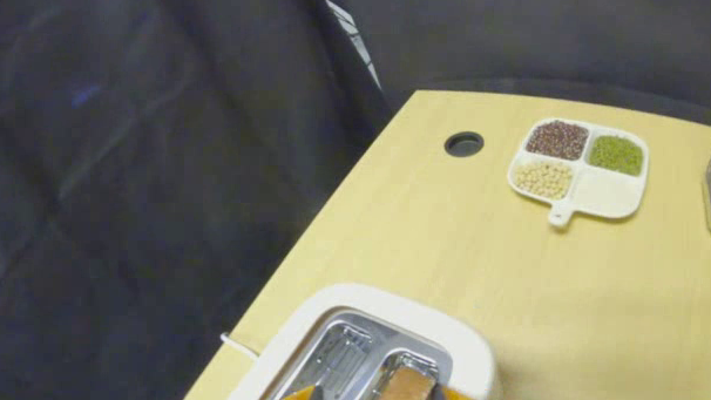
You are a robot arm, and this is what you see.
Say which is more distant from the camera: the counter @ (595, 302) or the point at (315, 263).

It's the point at (315, 263).

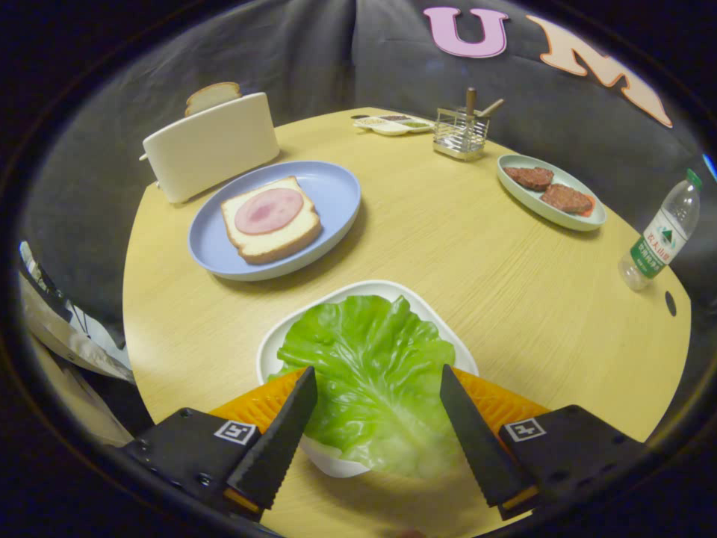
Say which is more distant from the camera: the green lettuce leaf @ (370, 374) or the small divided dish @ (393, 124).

It's the small divided dish.

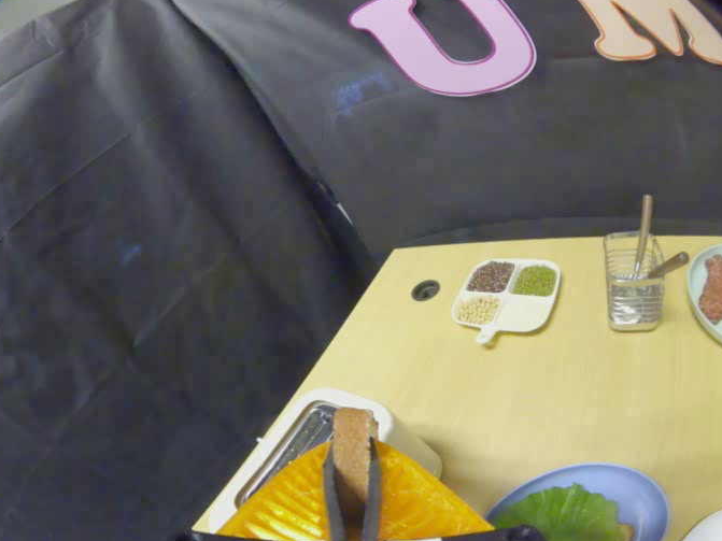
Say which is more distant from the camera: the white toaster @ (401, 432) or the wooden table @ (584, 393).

It's the wooden table.

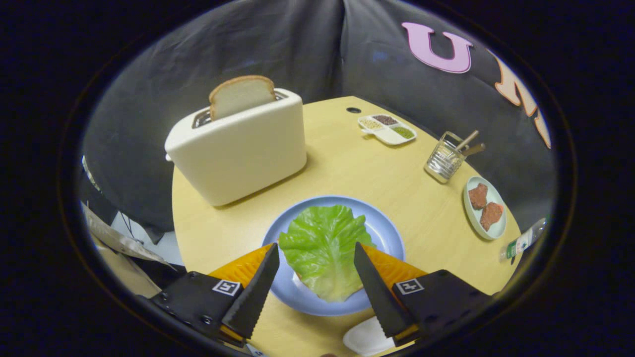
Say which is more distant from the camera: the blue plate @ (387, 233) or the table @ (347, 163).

It's the table.

